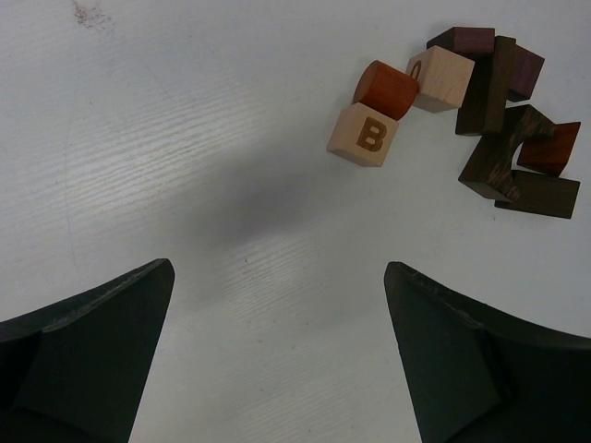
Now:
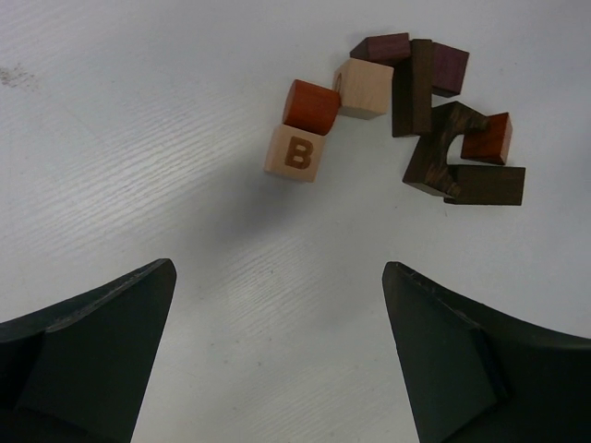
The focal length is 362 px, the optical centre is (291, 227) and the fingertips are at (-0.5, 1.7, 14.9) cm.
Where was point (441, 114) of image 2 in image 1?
[513, 116]
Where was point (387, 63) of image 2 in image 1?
[469, 56]
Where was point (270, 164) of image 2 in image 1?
[342, 142]
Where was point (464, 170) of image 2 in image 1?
[521, 176]
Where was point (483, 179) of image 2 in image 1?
[538, 187]
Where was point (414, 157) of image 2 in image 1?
[474, 156]
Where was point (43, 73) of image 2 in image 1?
[121, 17]
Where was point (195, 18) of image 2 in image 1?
out of view
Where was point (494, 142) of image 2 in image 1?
[558, 151]
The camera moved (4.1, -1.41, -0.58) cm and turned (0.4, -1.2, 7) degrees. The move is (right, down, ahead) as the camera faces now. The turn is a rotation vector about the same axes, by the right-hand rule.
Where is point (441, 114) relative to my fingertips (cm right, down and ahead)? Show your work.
Match in image 1: (513, 116)
Lens distortion: small
With the camera's turn undone = (513, 116) rotated by (-0.4, 1.2, -7) degrees = (508, 90)
Parallax in x = 508 - 441 = 67 px
Pixels from centre = 508 - 291 = 217 px
Depth = (focal length * move right - pixels from centre * move ahead) / parallax = (362 * 4.1 - 217 * (-0.58)) / 67 = (1484.2 - (-125.86)) / 67 = 1610.06 / 67 = 24.0 cm
Right of the camera ~ 10.1 cm
Down from the camera ~ -7.5 cm
Offset = (right, down, depth) - fingertips = (10.1, -7.5, 24.0) - (-0.5, 1.7, 14.9) = (10.6, -9.2, 9.1) cm
Is that point where the fingertips would close? no
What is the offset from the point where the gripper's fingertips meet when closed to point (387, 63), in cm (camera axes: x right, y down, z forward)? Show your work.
Match in image 1: (469, 56)
Lens distortion: small
With the camera's turn undone = (469, 56) rotated by (-0.4, 1.2, -7) degrees = (456, 36)
Parallax in x = 456 - 387 = 69 px
Pixels from centre = 456 - 291 = 165 px
Depth = (focal length * move right - pixels from centre * move ahead) / parallax = (362 * 4.1 - 165 * (-0.58)) / 69 = (1484.2 - (-95.7)) / 69 = 1579.9 / 69 = 22.9 cm
Right of the camera = (x - centre x) * depth / focal length = (387 - 291) * 22.9 / 362 = 6.1 cm
Down from the camera = (y - centre y) * depth / focal length = (63 - 227) * 22.9 / 362 = -10.4 cm
Offset = (right, down, depth) - fingertips = (6.1, -10.4, 22.9) - (-0.5, 1.7, 14.9) = (6.6, -12.1, 8.0) cm
Is that point where the fingertips would close? no
